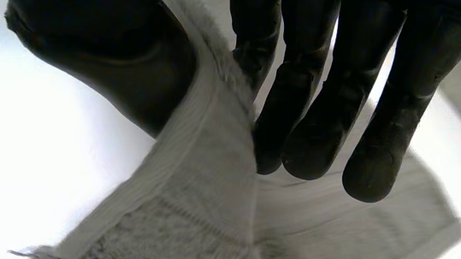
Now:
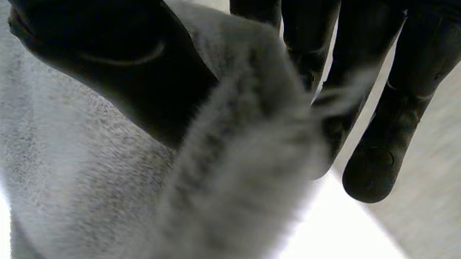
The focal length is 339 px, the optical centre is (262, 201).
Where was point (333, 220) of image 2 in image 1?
out of view
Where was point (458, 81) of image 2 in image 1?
out of view
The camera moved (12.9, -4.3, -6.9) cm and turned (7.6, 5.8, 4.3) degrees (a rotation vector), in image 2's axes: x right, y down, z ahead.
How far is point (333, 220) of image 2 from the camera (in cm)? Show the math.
Same point in image 1: out of view, so can't triangulate
Estimated depth ≈ 63.8 cm
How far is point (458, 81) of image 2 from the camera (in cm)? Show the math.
Same point in image 1: out of view, so can't triangulate
Estimated depth ≈ 57.3 cm
